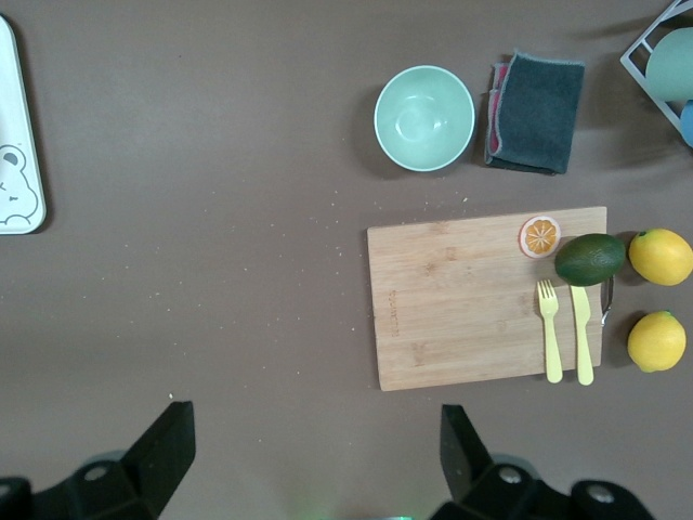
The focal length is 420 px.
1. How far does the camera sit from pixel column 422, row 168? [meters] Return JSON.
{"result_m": 0.513}
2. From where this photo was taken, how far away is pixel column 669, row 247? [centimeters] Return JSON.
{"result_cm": 54.6}
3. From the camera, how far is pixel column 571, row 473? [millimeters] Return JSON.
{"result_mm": 670}
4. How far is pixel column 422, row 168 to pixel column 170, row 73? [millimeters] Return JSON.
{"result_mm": 338}
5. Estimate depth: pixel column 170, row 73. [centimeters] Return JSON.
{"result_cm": 52.3}
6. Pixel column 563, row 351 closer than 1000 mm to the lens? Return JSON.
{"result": true}
